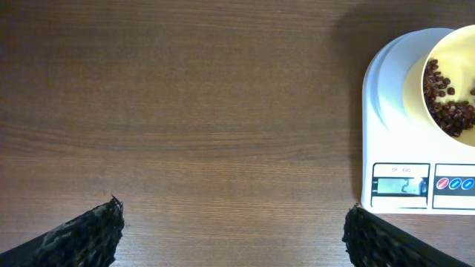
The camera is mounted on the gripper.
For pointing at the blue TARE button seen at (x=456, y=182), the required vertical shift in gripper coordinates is down.
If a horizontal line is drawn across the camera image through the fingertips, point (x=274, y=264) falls below it.
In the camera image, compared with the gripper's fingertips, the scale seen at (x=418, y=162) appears higher.
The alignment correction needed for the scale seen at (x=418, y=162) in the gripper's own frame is 215 mm to the right and 83 mm down.
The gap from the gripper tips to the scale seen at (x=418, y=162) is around 287 mm.
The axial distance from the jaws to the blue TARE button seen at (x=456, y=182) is 160 mm.
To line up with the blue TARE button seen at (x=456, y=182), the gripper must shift right.
